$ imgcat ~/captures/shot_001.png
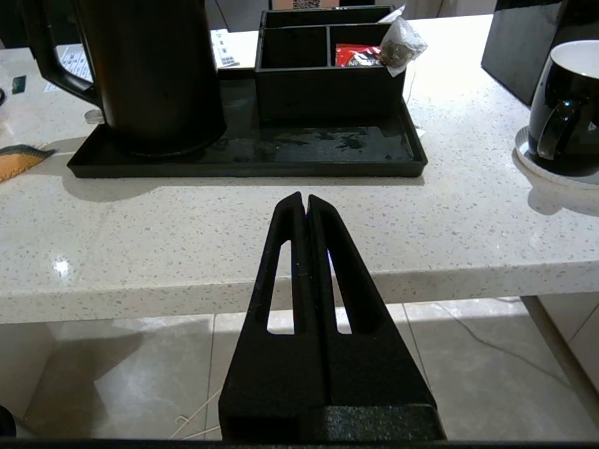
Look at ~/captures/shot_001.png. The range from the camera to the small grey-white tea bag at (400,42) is 48 cm.
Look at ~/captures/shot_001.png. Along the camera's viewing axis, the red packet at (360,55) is 56 cm out.
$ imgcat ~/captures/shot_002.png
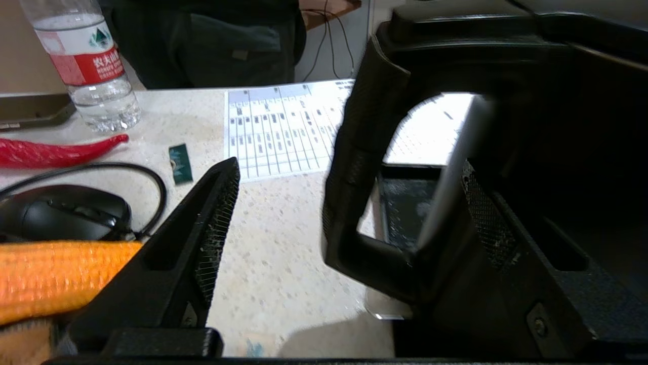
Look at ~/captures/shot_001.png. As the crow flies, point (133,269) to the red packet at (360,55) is 41 cm.
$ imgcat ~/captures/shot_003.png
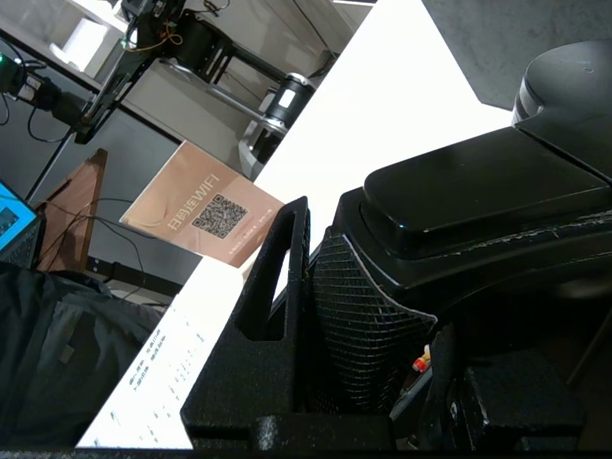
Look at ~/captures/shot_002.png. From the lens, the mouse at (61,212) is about 26 cm away.
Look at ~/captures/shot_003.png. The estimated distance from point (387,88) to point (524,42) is 23 cm.
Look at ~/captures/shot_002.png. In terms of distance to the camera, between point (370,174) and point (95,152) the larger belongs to point (95,152).
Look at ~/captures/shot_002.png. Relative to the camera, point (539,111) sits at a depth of 11 cm.
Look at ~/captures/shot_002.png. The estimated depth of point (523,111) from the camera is 11 cm.
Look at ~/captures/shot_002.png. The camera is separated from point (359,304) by 24 cm.
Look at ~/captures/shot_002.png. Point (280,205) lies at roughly 31 cm from the camera.
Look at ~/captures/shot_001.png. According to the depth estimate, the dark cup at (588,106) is 38 cm from the camera.
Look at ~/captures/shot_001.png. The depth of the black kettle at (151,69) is 43 cm.
